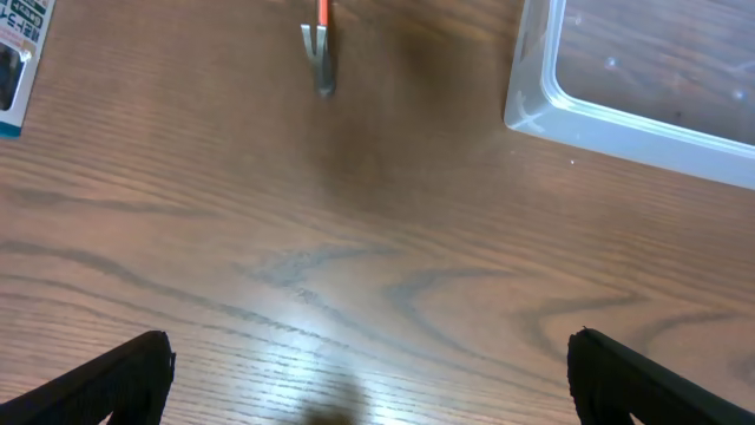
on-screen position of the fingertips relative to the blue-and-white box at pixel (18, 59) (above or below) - below
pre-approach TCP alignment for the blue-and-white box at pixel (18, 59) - left: 27 cm, up: 5 cm
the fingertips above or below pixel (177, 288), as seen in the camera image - below
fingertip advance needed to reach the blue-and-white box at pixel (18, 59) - 23 cm
